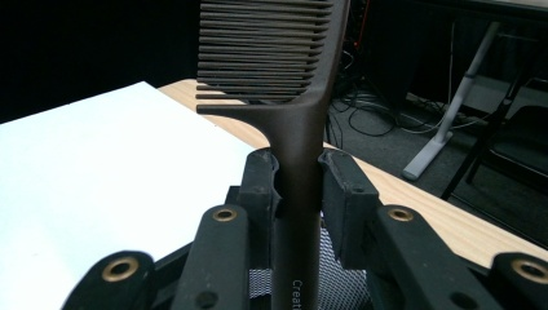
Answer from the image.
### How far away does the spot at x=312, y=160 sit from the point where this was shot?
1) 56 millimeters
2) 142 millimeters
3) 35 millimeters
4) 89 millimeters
4

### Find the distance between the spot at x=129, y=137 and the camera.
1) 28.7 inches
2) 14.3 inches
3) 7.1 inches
2

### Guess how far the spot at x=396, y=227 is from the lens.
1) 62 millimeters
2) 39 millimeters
1

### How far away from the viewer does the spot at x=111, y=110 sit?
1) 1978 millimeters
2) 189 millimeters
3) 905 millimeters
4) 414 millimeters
4

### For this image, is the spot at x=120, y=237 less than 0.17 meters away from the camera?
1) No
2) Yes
1

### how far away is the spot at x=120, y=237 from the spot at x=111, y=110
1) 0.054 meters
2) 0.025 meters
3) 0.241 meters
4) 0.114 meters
3

